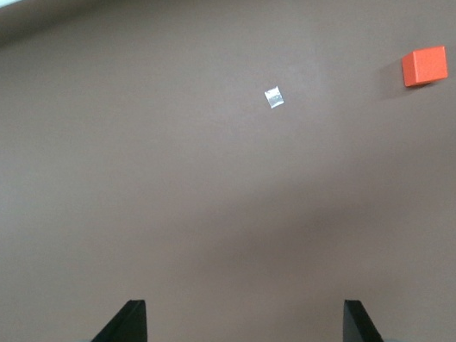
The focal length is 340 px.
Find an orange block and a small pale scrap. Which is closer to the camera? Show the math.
Orange block: pixel (424, 65), depth ≈ 51.1 cm
Small pale scrap: pixel (275, 99), depth ≈ 56.3 cm
Compare the depths: 51.1 < 56.3
Answer: orange block
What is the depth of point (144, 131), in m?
0.574
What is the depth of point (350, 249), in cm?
60.0
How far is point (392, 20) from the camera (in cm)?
54.1
